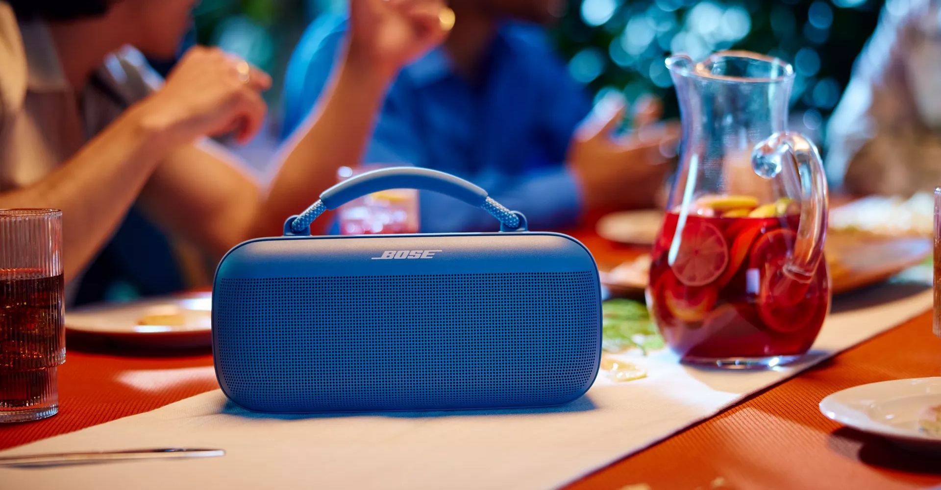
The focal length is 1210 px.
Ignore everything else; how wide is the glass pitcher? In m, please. approx. 0.130 m
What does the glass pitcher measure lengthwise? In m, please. approx. 0.255 m
